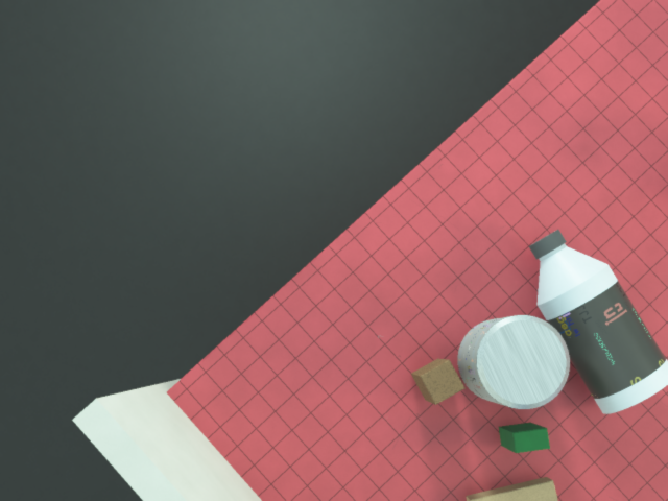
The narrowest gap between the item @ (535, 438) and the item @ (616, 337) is 53 millimeters.
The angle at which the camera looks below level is 84 degrees.
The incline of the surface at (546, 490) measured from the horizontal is 0 degrees.
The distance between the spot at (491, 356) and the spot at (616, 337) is 120 millimeters.
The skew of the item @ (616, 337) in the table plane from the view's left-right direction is 60 degrees.
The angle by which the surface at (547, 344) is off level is 0 degrees.
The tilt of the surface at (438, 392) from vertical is 90 degrees.
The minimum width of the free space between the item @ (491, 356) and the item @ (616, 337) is 13 millimeters.
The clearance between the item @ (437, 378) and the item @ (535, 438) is 55 millimeters.
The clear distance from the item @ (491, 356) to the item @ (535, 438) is 21 millimeters.
